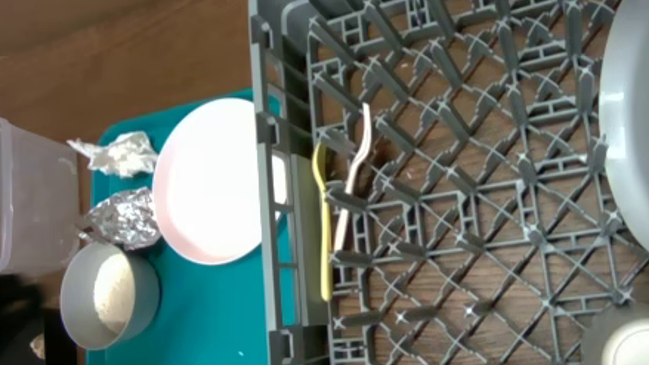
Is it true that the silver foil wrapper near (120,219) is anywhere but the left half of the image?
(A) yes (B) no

(B)

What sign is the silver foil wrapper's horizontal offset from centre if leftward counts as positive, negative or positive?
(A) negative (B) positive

(B)

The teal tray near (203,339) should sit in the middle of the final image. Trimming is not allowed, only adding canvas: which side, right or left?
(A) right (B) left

(B)

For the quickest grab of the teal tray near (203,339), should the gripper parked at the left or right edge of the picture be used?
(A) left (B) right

(A)

